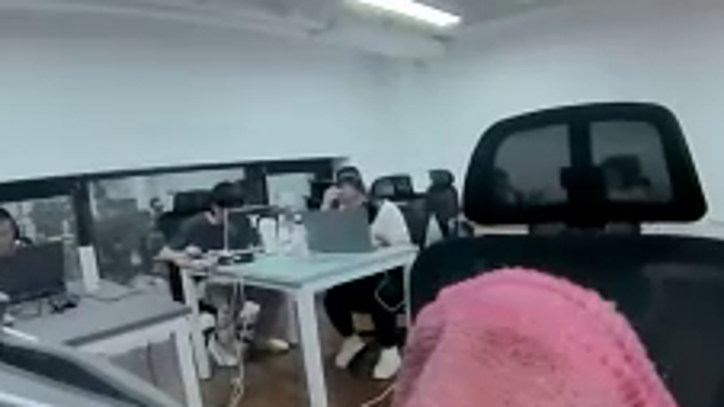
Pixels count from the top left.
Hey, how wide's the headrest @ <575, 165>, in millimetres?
Approximately 172 mm.
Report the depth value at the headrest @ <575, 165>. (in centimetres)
About 65.3 cm.
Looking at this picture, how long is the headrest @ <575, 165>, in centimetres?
My estimate is 30.7 cm.
